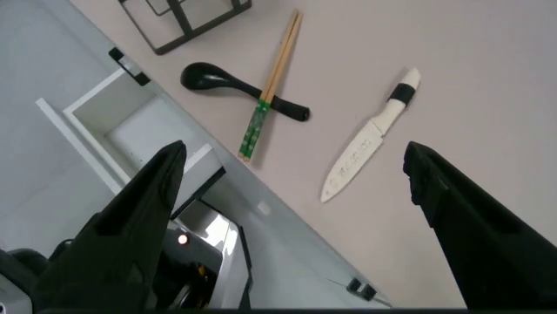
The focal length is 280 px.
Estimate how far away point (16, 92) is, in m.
1.253
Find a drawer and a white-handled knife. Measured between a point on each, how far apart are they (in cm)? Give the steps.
Drawer: pixel (124, 120), depth ≈ 79.2 cm
White-handled knife: pixel (366, 142), depth ≈ 31.6 cm
Gap in the image plane ≈ 53.6 cm
Depth gap = 79.2 - 31.6 = 47.6 cm
Distance = sqrt(gap in the image plane^2 + depth gap^2) = sqrt(53.6^2 + 47.6^2) = 71.7 cm
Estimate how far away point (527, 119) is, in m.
0.338
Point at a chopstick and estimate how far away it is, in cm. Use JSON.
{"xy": [289, 38], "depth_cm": 36.2}
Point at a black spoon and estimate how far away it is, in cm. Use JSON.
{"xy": [204, 77], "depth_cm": 32.7}
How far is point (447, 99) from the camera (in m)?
0.344
